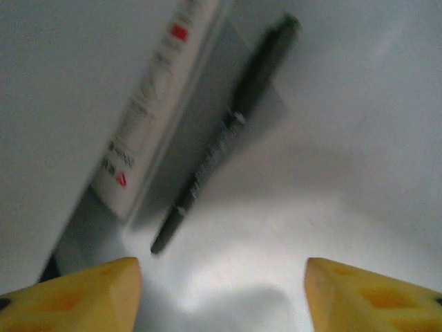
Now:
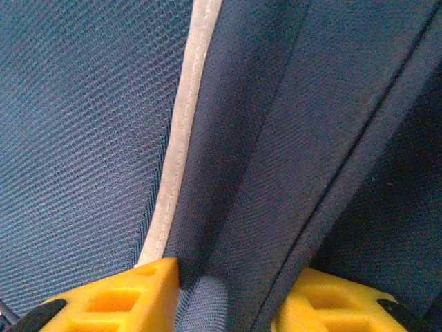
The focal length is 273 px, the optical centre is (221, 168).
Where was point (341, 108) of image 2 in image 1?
out of view
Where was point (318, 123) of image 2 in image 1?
out of view
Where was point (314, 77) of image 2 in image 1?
out of view
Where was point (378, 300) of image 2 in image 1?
on the gripper
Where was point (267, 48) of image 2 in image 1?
out of view
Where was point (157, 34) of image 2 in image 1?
out of view
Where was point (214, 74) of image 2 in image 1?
out of view
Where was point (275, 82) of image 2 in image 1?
out of view
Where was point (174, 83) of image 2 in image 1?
out of view
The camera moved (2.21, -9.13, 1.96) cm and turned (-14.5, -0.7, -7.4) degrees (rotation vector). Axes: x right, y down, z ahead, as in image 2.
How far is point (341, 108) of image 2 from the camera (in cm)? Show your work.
Same point in image 1: out of view, so can't triangulate
Depth ≈ 5.8 cm
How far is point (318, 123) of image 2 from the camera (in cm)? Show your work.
Same point in image 1: out of view, so can't triangulate
Depth ≈ 6.2 cm
